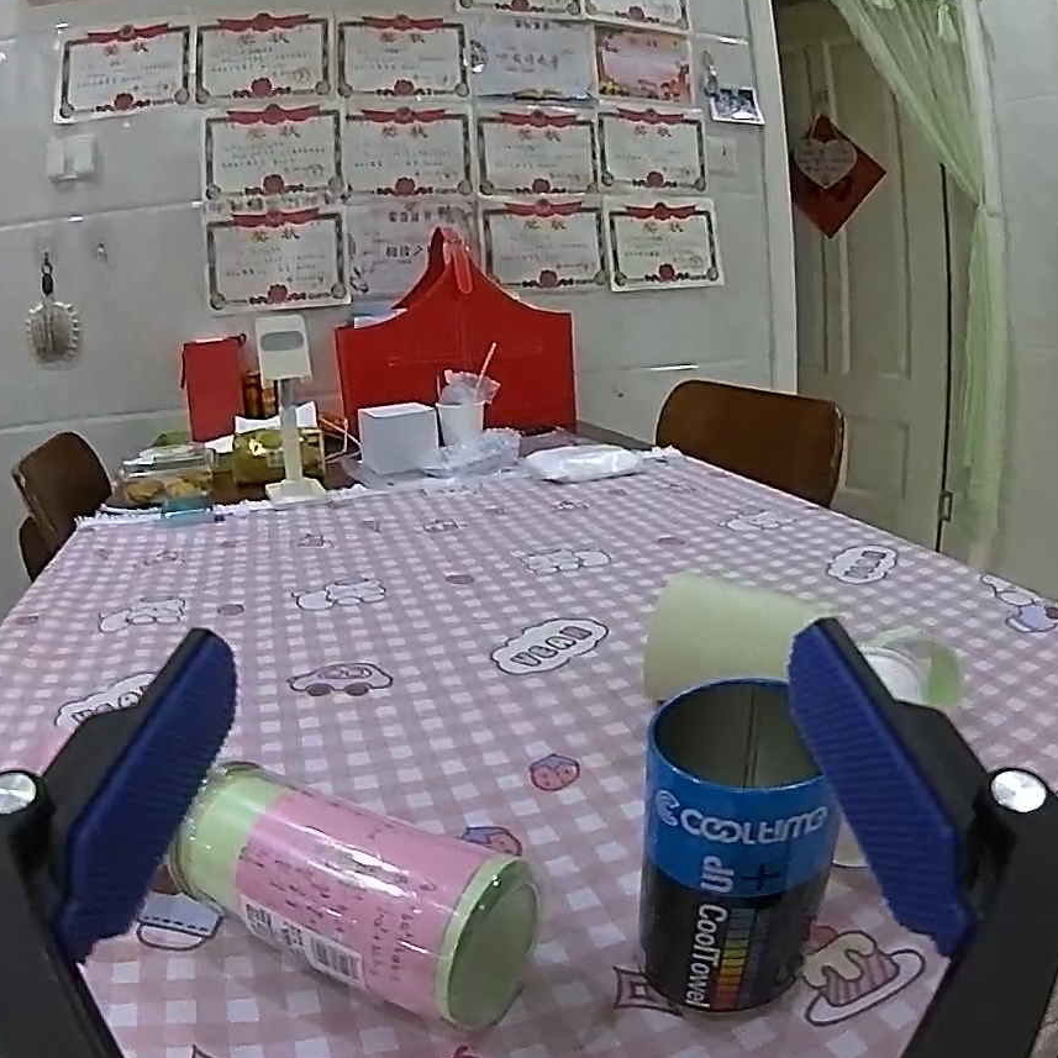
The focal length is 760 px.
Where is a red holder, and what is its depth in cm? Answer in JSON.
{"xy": [443, 327], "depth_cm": 128.0}
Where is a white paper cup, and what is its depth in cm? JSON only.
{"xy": [457, 416], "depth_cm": 112.1}
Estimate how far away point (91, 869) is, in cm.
6.5
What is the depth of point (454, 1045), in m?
0.198
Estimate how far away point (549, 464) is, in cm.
99.9
